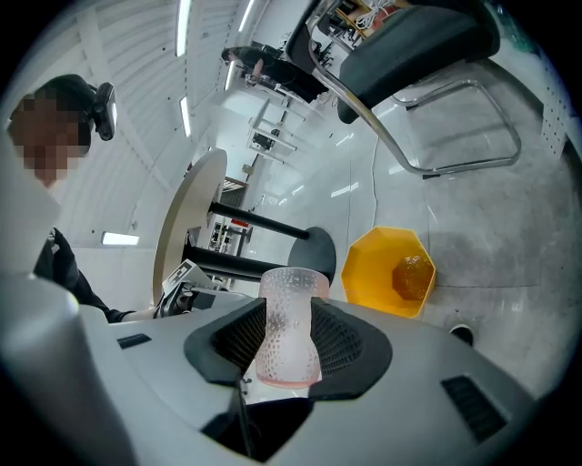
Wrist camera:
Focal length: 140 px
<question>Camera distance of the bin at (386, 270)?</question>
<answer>44.3 cm</answer>
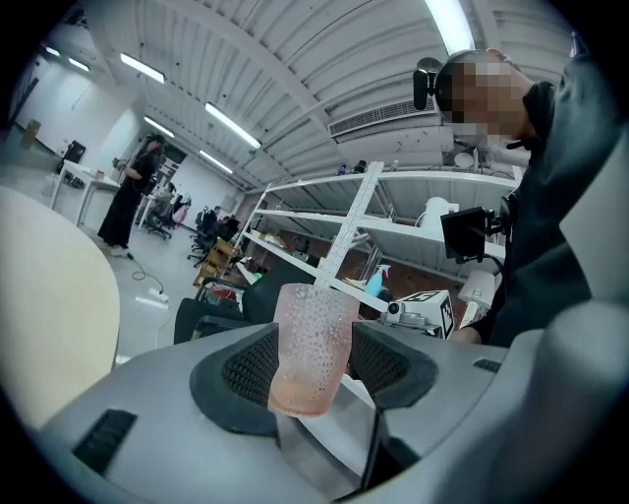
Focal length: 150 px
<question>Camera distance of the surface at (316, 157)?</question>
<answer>263.0 cm</answer>
